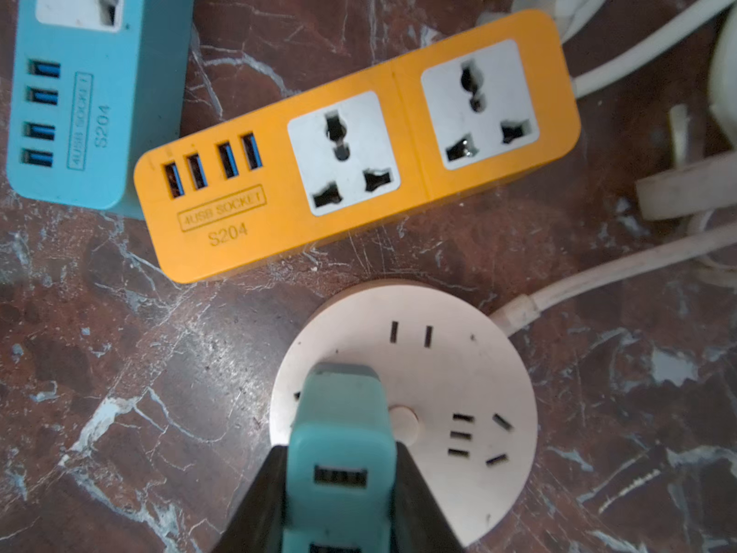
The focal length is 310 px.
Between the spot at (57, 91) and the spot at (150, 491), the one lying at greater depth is the spot at (150, 491).
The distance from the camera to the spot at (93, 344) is 13.9 cm.
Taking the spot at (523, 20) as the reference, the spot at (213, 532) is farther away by 3.4 cm.
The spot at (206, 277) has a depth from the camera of 11.2 cm.
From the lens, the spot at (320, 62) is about 13.9 cm away.
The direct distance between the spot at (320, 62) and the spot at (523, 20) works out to 8.0 cm.
